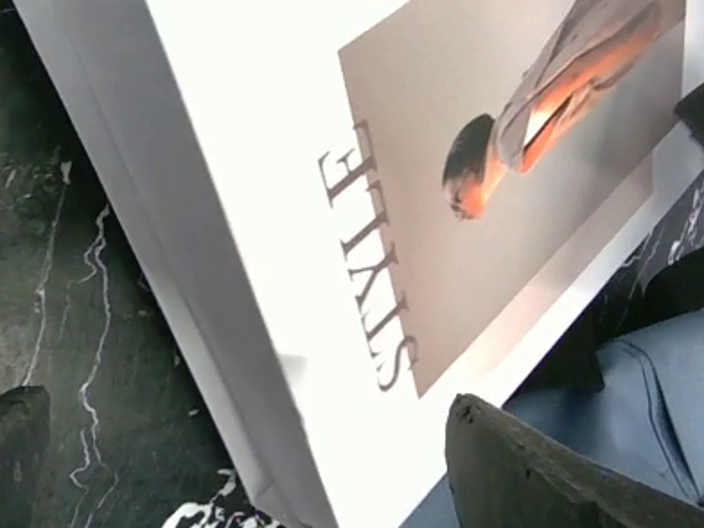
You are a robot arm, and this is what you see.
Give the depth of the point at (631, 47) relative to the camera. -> Its depth is about 0.240 m.
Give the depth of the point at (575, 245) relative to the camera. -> Its depth is about 0.246 m.
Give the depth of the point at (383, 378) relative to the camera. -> Its depth is about 0.186 m.
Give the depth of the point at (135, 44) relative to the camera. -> Its depth is about 0.124 m.
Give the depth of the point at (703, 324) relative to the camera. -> Its depth is about 0.343 m.
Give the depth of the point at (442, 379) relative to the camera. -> Its depth is about 0.207 m.
